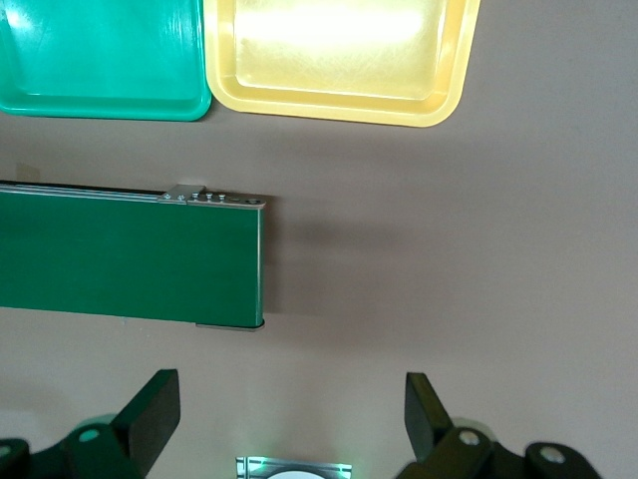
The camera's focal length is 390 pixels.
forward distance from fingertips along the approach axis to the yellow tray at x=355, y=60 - 27.4 cm
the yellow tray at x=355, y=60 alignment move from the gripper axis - right by 5.0 cm, up by 22.3 cm
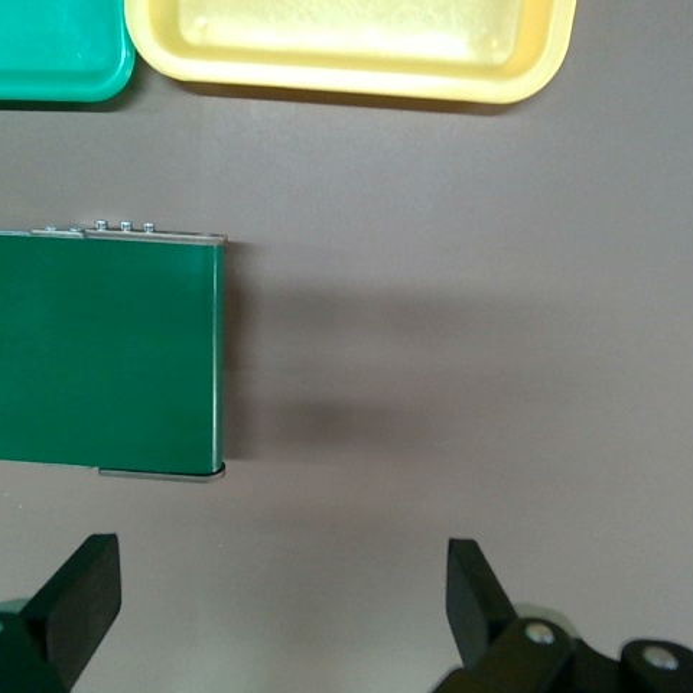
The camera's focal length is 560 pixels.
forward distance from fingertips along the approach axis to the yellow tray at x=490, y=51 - 21.7 cm
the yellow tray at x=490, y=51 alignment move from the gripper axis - right by 11.8 cm, up by 22.6 cm
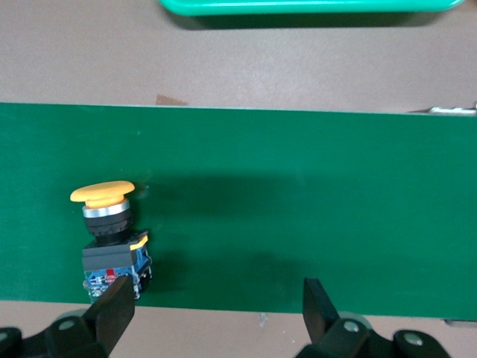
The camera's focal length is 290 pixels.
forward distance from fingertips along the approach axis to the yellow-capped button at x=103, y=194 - 2.5 cm
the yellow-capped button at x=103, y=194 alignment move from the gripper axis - left by 7.6 cm, up by 4.8 cm
